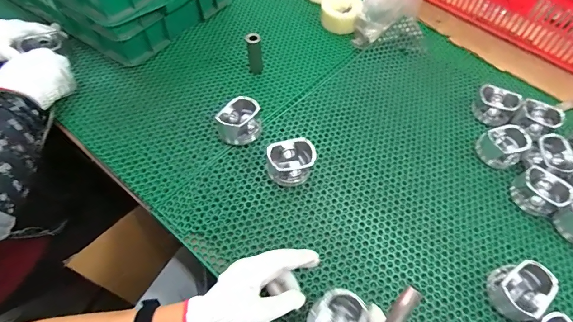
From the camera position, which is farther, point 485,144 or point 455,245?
point 485,144

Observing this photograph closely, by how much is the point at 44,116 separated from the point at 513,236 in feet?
2.632

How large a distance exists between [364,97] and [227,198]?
34.3 centimetres

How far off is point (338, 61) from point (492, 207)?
42.9cm

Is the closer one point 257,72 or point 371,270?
point 371,270

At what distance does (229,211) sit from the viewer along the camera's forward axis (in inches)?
20.49

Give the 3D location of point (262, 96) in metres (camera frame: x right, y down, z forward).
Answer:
(-0.047, -0.128, 0.666)

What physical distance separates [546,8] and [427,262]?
0.624 metres

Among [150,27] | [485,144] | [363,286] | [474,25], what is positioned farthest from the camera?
[474,25]

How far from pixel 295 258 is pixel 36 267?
553 mm

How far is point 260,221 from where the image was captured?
0.514 m

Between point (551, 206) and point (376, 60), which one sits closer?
point (551, 206)

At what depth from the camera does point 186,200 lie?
0.534 meters

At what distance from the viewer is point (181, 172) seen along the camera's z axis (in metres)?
0.560

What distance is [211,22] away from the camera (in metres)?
0.790

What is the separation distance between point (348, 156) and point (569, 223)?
37.2 cm

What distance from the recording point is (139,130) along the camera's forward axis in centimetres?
61.5

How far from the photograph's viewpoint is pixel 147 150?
587 mm

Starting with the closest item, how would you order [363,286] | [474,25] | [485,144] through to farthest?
[363,286] < [485,144] < [474,25]

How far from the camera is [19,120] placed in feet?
1.760

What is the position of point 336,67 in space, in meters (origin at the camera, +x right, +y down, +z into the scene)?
(0.112, -0.204, 0.714)

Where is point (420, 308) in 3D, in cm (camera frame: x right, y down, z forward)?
(18.9, 20.7, 43.4)

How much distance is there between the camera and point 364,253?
1.582 feet
